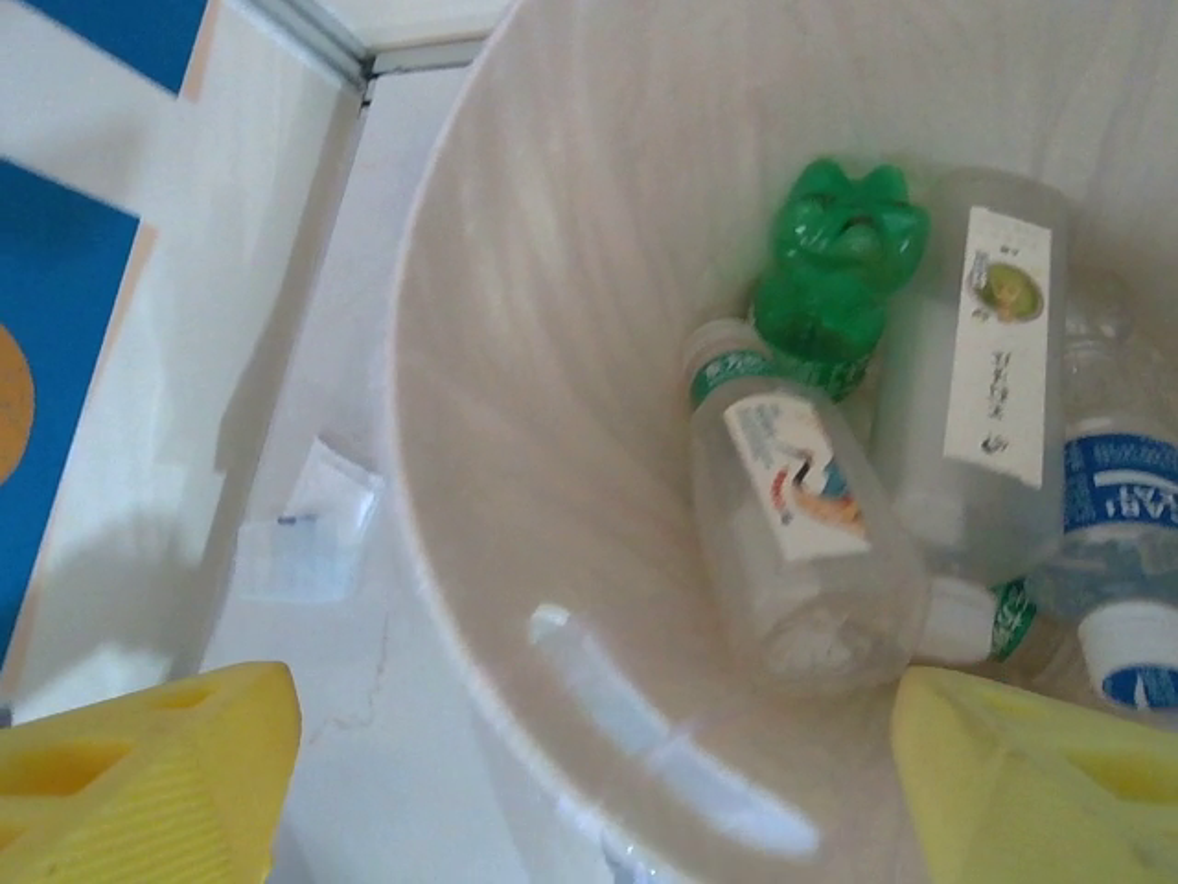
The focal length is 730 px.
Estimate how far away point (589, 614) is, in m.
0.213
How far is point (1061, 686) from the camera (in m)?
0.275
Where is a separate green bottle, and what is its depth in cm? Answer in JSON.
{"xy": [849, 238], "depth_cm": 28.6}
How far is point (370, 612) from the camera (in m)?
0.571
